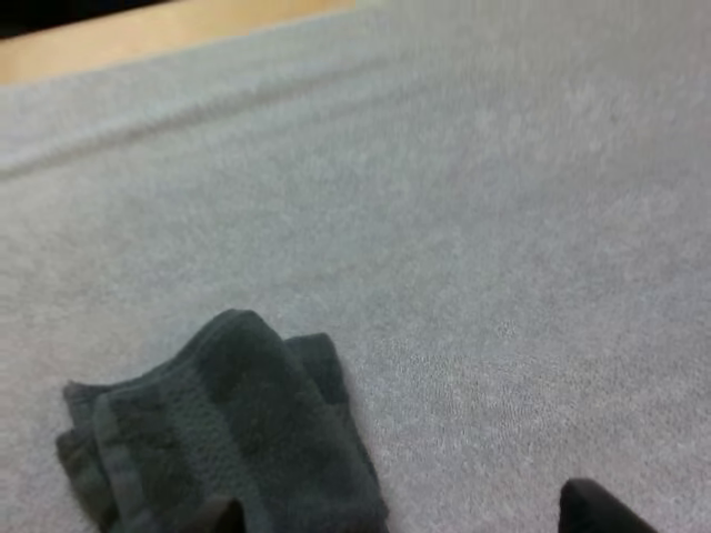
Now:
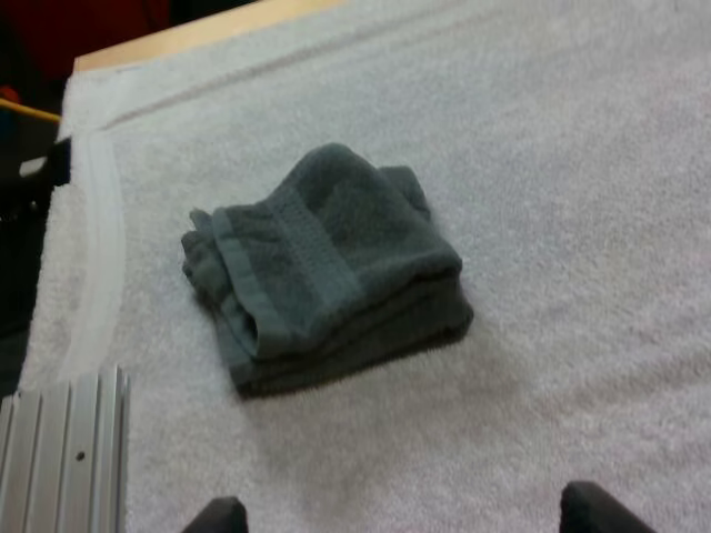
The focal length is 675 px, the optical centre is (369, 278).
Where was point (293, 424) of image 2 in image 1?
out of view
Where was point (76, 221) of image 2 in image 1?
out of view
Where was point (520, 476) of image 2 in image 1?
out of view
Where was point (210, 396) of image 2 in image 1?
out of view
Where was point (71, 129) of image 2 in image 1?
out of view
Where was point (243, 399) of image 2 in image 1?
out of view
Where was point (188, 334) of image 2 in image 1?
out of view
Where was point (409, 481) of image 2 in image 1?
out of view
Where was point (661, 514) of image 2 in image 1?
out of view
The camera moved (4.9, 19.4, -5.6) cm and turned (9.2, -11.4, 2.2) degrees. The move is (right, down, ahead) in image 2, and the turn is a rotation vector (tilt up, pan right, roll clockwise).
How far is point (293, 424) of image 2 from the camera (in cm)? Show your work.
Same point in image 1: out of view, so can't triangulate
Depth ~ 36.7 cm
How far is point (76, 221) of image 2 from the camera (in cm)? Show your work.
Same point in image 1: out of view, so can't triangulate
Depth ~ 49.5 cm
